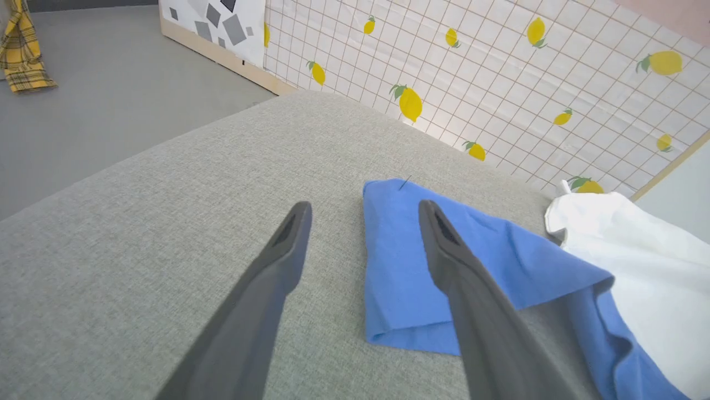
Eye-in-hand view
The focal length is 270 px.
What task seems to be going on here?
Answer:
Folding or sorting cloth
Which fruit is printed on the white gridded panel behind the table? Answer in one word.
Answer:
Lemon
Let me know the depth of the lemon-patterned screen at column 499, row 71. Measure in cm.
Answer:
69.8
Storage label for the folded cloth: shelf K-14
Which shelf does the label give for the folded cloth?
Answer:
The label says the folded cloth goes on shelf K-14.
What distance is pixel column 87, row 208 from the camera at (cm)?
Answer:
16.5
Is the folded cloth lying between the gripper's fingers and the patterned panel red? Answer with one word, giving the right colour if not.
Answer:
Blue
